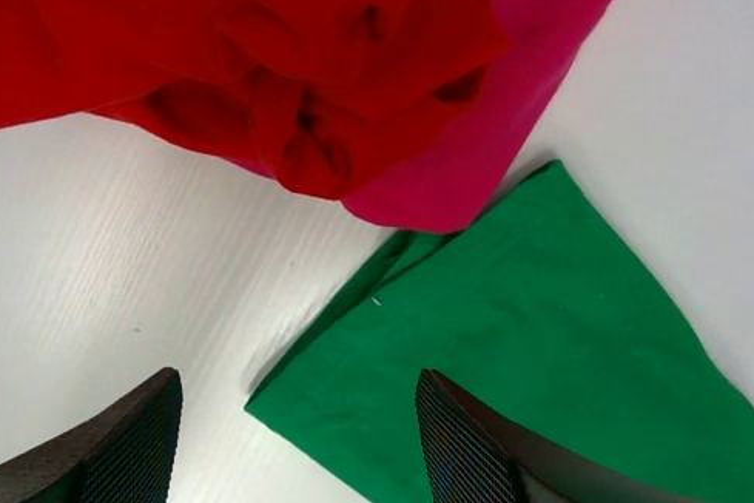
Question for the scene: gripper goes 6 inches ahead in its facing direction — is the green cloth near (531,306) still beyond it? (yes/no)
no

Compared with the jaws, is the green cloth on the left or the right?
right

